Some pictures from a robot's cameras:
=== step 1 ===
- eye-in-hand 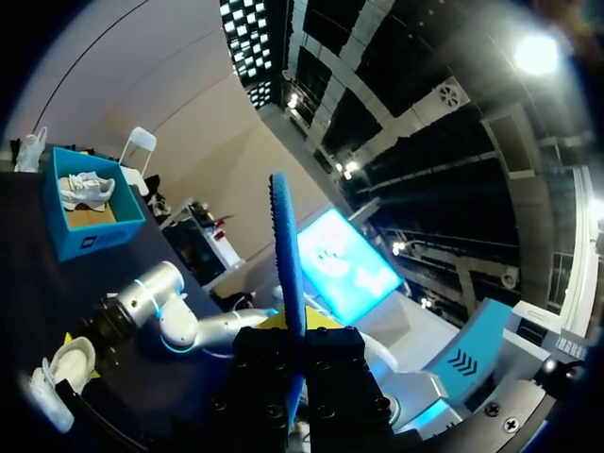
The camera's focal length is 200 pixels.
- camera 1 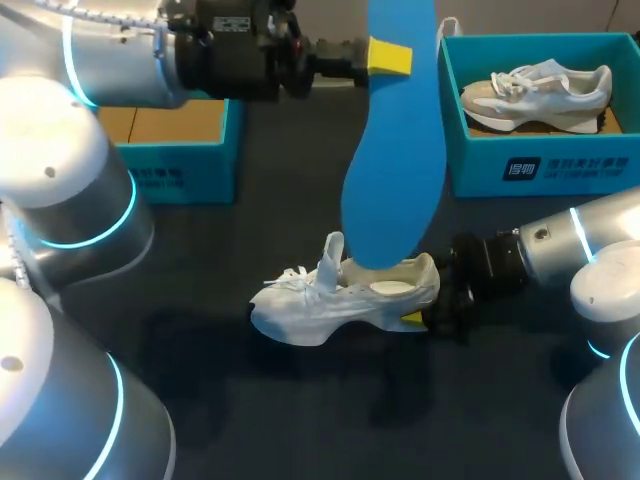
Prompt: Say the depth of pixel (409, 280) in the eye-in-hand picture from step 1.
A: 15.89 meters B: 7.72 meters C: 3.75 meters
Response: B

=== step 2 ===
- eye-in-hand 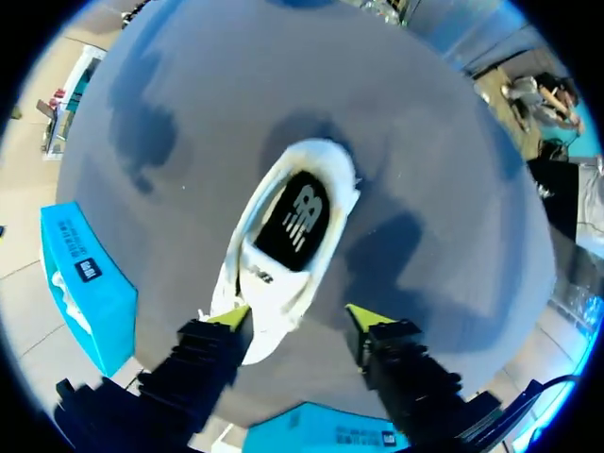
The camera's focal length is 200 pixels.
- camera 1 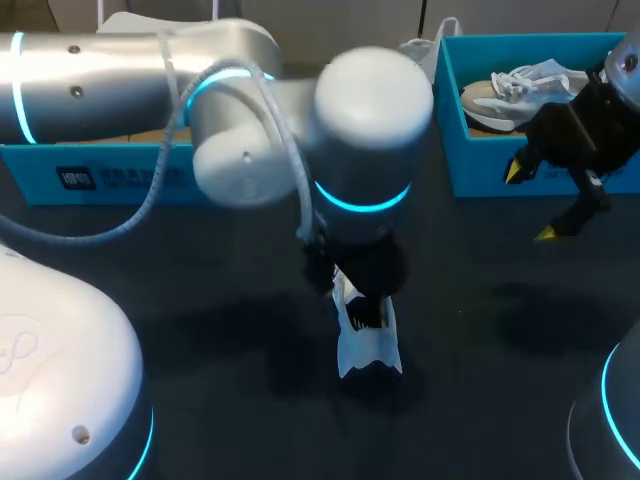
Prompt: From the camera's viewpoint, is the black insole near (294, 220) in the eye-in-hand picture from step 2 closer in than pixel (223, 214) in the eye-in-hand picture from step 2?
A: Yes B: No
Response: A

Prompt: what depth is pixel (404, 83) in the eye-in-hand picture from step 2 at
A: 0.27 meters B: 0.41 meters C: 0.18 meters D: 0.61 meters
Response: C

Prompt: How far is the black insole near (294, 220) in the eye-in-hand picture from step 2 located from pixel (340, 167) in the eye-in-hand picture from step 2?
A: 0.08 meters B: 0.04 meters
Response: A

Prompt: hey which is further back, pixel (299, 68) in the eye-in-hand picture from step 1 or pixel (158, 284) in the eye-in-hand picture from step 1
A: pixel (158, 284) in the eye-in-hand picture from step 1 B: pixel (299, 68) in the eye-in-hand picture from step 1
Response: B

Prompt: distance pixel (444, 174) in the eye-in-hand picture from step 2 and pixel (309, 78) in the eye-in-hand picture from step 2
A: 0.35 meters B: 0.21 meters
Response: B

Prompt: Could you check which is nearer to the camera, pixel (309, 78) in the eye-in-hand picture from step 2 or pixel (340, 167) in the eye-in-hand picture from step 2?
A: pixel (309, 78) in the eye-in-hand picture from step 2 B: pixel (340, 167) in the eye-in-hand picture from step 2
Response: B

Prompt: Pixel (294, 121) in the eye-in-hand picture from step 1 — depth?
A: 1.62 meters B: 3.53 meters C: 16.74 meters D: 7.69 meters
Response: D

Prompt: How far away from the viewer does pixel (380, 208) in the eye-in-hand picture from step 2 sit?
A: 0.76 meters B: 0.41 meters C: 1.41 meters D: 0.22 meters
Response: D

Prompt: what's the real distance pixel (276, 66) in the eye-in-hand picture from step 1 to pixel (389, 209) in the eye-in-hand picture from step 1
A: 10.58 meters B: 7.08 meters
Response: B

